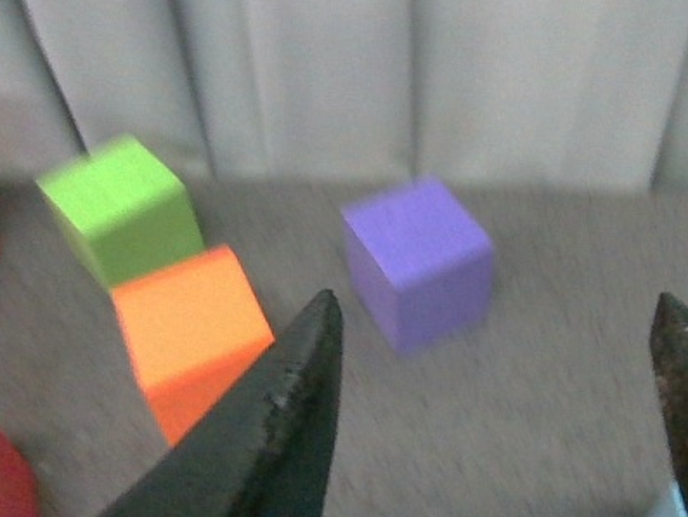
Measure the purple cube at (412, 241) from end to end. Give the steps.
Real size ≈ 8.5 cm
Endpoints: (389, 190), (453, 331)
Size in pixels = √((453 - 389)² + (331 - 190)²) = 155 px
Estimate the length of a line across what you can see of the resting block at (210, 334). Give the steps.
Real size ≈ 5.9 cm
Endpoints: (134, 371), (261, 311)
Size in pixels = √((261 - 134)² + (371 - 311)²) = 140 px
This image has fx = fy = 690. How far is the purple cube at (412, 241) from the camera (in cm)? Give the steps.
Distance = focal length × real size / size in pixels = 690 × 8.5 / 155 = 37.8 cm
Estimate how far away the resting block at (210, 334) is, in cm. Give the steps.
Distance = focal length × real size / size in pixels = 690 × 5.9 / 140 = 29.1 cm
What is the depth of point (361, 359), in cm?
37.7
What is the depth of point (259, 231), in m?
0.445
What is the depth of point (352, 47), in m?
0.412
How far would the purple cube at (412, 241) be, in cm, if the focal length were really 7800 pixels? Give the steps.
Distance = focal length × real size / size in pixels = 7800 × 8.5 / 155 = 427.7 cm
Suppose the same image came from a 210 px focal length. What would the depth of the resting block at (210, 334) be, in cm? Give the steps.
Distance = focal length × real size / size in pixels = 210 × 5.9 / 140 = 8.8 cm
